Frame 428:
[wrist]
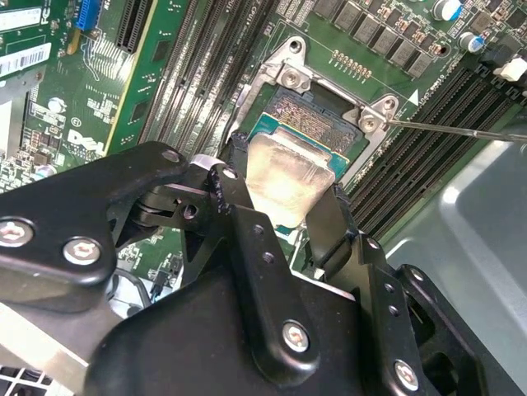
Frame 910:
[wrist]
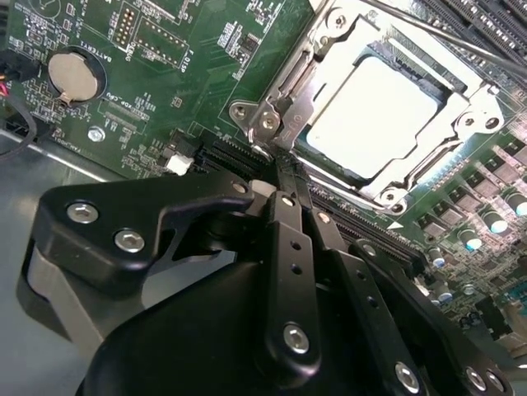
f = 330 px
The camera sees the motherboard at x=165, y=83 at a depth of 138 millimetres.
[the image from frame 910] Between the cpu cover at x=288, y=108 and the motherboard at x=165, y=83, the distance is 53 millimetres.
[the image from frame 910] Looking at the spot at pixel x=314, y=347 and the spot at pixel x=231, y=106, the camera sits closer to the spot at pixel x=314, y=347.
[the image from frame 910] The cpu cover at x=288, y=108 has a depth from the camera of 137 millimetres.
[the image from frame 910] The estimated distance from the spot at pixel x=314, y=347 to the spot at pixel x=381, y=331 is 21 millimetres.
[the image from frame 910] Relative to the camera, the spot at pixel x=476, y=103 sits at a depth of 133 millimetres.
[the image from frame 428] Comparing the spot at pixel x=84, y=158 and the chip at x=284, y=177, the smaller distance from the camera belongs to the chip at x=284, y=177.
